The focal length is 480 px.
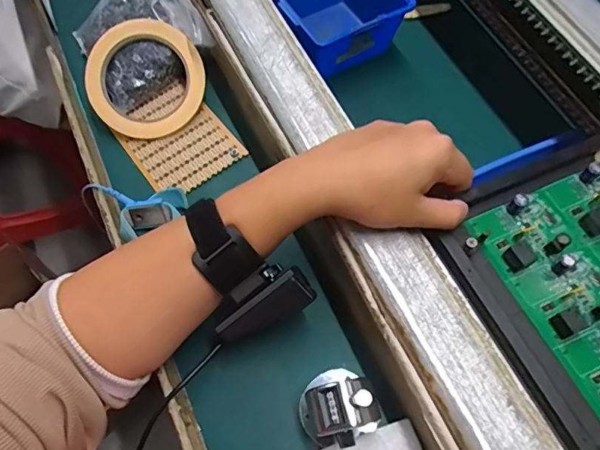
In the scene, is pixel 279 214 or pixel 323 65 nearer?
pixel 279 214

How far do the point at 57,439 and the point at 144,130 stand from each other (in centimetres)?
28.8

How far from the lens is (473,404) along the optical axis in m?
0.28

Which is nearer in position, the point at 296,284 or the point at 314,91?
the point at 296,284

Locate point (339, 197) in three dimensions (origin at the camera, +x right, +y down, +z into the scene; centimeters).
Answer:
(2.3, -1.6, 29.1)

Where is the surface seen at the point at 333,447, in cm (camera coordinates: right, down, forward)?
(2.2, 15.0, 31.4)

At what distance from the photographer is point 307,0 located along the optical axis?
0.60 meters

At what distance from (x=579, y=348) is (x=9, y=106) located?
31.51 inches

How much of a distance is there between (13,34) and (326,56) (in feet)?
1.69

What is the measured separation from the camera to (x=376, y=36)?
1.787 feet

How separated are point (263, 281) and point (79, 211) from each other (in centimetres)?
93.2

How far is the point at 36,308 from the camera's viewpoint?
28.8 centimetres

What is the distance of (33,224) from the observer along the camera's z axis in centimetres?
107.8

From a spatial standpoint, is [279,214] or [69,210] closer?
[279,214]

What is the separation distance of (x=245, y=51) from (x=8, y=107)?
0.53 meters

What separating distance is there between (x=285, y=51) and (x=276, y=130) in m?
0.07

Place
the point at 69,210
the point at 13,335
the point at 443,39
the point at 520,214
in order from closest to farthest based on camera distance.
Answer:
the point at 13,335 → the point at 520,214 → the point at 443,39 → the point at 69,210

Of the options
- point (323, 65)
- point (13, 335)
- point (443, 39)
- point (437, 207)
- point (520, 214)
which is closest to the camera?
point (13, 335)

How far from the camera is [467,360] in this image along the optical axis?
0.943ft

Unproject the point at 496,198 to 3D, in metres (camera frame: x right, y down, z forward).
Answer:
(0.139, -0.018, 0.359)

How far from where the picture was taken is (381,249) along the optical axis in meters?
0.32

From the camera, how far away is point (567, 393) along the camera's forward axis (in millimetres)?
291

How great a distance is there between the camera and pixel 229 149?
434mm
